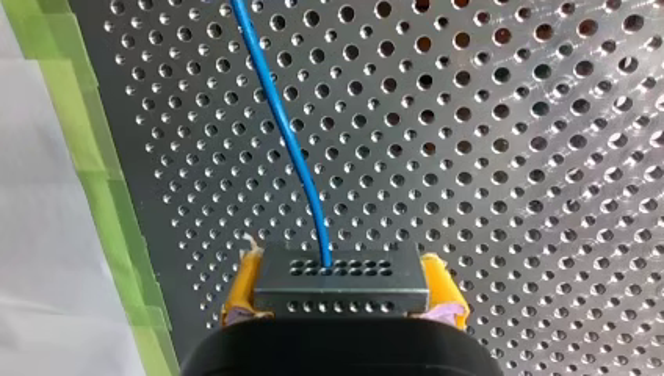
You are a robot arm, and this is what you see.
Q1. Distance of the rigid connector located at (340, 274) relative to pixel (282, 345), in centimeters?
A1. 4.3 centimeters

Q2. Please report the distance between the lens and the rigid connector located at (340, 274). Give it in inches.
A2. 5.0 inches

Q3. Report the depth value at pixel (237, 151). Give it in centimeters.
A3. 31.6 centimeters

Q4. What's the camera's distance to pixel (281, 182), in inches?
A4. 12.8 inches

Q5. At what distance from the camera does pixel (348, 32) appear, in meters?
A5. 0.263 meters

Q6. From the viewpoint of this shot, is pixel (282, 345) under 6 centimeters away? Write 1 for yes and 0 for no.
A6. 0

